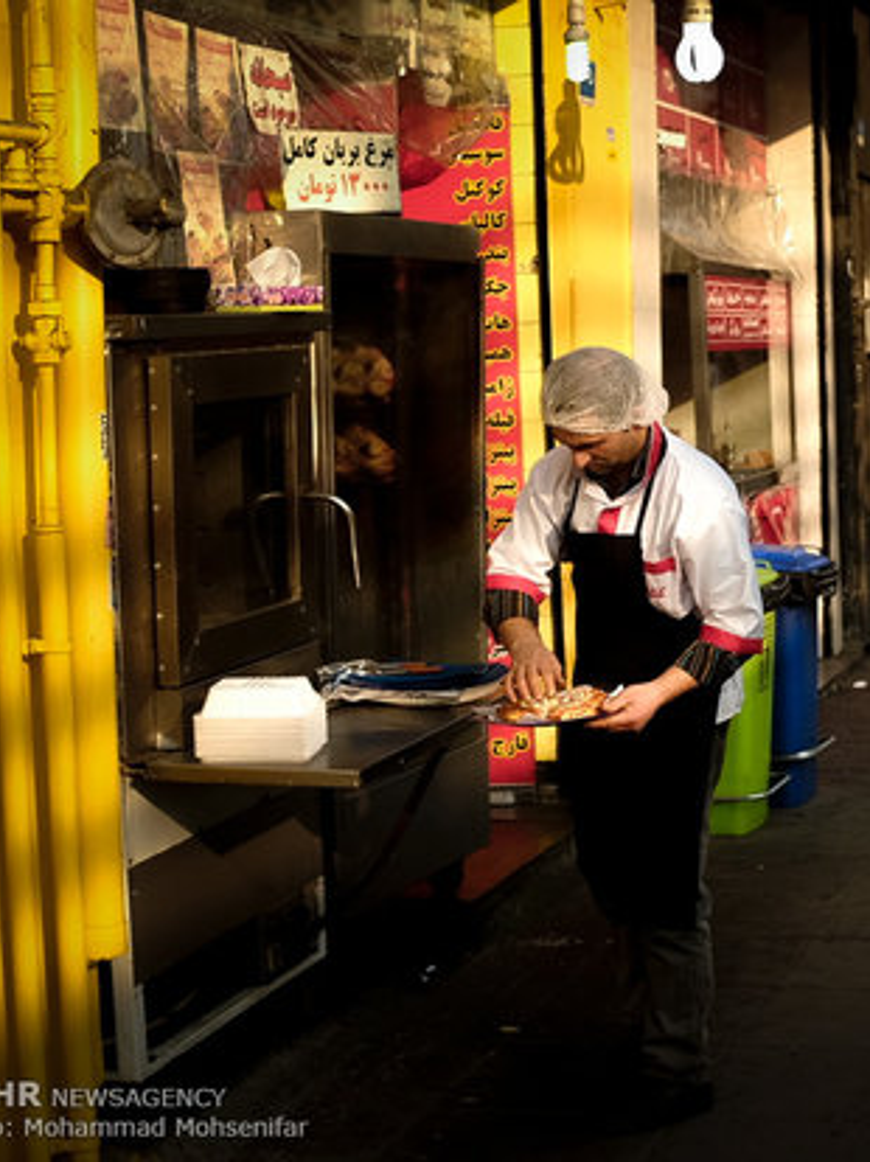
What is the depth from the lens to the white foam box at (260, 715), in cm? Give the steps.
Opposite edges: (192, 721), (328, 719)
Actual size parallel to the image plane ≈ 29.5 cm
Size in pixels = √((328 - 192)² + (721 - 719)²) = 136 px
Focal length ≈ 2430 px
Distance from the camera = focal length · actual size / size in pixels = 2430 · 29.5 / 136 = 527.1 cm
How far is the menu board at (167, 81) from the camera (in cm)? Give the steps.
Opposite edges: (163, 15), (171, 152)
Actual size parallel to the image plane ≈ 35.6 cm
Size in pixels = √((171 - 163)² + (152 - 15)²) = 137 px
Distance from the camera = focal length · actual size / size in pixels = 2430 · 35.6 / 137 = 631.4 cm
